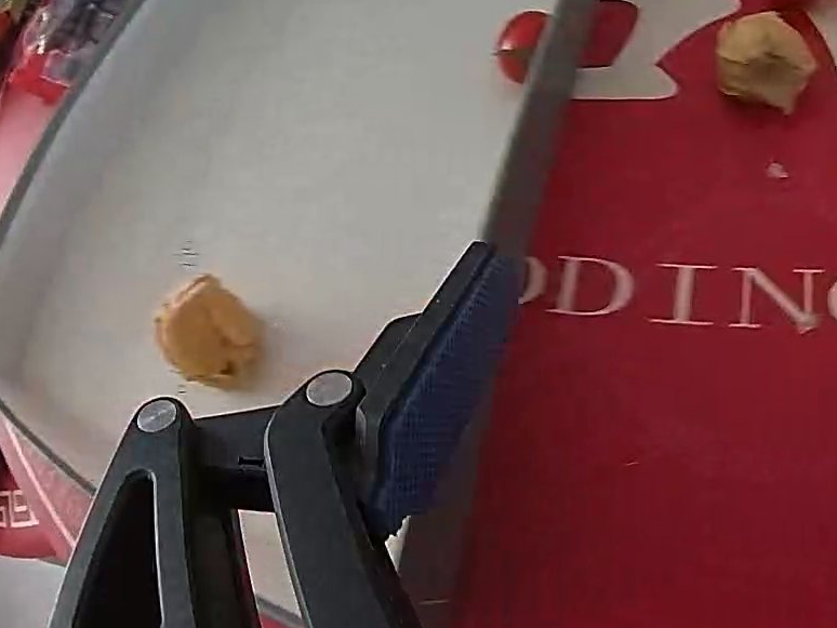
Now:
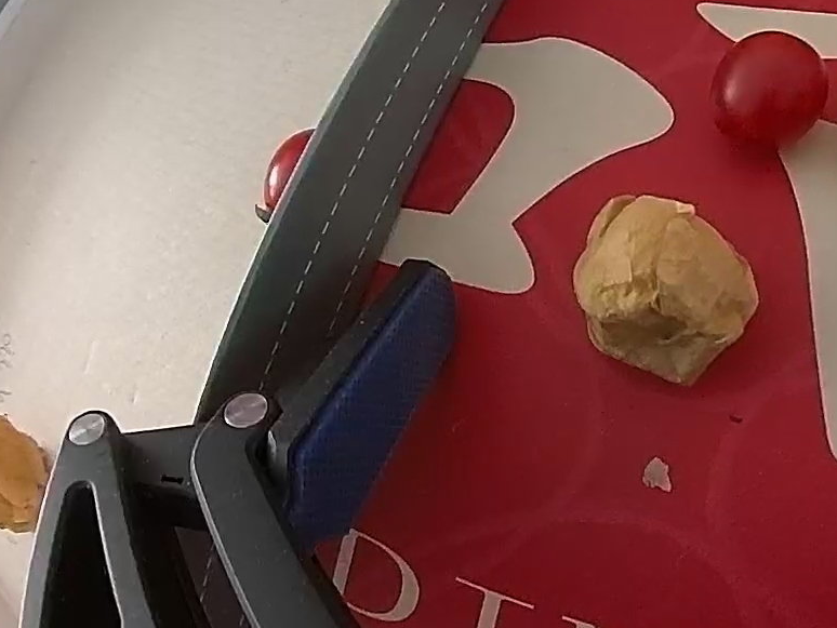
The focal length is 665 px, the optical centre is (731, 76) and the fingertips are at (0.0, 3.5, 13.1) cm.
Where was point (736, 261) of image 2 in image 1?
[803, 43]
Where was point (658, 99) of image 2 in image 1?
out of view
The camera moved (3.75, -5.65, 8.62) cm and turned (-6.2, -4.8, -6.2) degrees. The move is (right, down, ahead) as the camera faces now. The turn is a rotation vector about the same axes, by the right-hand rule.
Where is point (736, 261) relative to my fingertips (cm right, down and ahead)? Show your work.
Match in image 1: (803, 43)
Lens distortion: small
Without the rotation = (803, 43) rotated by (6.2, 4.8, 6.2) degrees = (868, -19)
Shift in y = -19 - 261 = -280 px
Pixels from centre = -19 - 76 = -95 px
Depth = (focal length × move down - pixels from centre × move ahead) / shift = (665 × (-5.65) - (-95) × 8.62) / (-280) = (-3757.25 - (-818.9)) / (-280) = -2938.35 / (-280) = 10.5 cm
Right of the camera = (x - centre x) × depth / focal length = (736 - 731) × 10.5 / 665 = 0.1 cm
Down from the camera = (y - centre y) × depth / focal length = (261 - 76) × 10.5 / 665 = 2.9 cm
From the fingertips = (right, down, depth) - fingertips = (0.1, 2.9, 10.5) - (0.0, 3.5, 13.1) = (0.1, -0.6, -2.6) cm
Would closing now pinch that exact spot? maybe
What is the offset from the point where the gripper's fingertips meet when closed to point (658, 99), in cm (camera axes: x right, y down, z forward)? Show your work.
Match in image 1: out of view, so can't triangulate
Estimated depth ≈ 13.7 cm
Right of the camera = (x - centre x) × depth / focal length = (658 - 731) × 13.7 / 665 = -1.5 cm
Down from the camera = (y - centre y) × depth / focal length = (99 - 76) × 13.7 / 665 = 0.5 cm
From the fingertips = (right, down, depth) - fingertips = (-1.5, 0.5, 13.7) - (0.0, 3.5, 13.1) = (-1.5, -3.0, 0.6) cm
Would closing now pinch that exact spot? no
